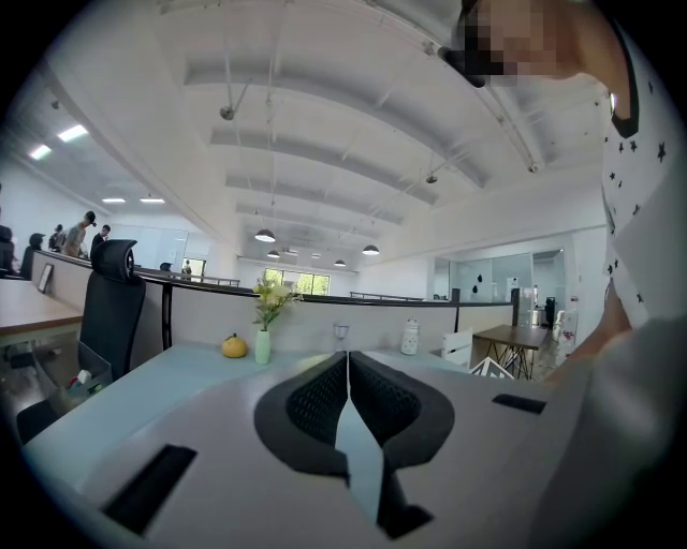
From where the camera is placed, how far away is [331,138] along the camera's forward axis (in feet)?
8.211

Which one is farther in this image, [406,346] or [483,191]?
[483,191]

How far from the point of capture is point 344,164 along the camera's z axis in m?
3.033

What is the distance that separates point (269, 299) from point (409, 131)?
295.5cm

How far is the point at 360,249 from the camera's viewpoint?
656.7 centimetres

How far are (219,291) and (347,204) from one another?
14.873 feet

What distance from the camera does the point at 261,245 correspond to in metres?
5.906

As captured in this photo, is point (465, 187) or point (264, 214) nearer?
point (465, 187)

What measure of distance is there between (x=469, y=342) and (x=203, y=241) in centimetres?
587.0

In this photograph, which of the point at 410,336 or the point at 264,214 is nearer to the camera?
the point at 410,336

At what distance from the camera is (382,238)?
6188mm

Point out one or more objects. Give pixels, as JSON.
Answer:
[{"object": "white beamed ceiling", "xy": [323, 108]}]

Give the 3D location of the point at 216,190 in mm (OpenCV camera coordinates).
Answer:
(-3063, -1970, 3034)

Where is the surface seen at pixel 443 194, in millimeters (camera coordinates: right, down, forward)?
(2620, -2050, 3628)

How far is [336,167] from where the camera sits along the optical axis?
304.0 cm

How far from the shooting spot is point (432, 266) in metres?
4.439

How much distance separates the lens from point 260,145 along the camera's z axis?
8.078 ft

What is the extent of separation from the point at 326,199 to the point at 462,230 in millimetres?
3633
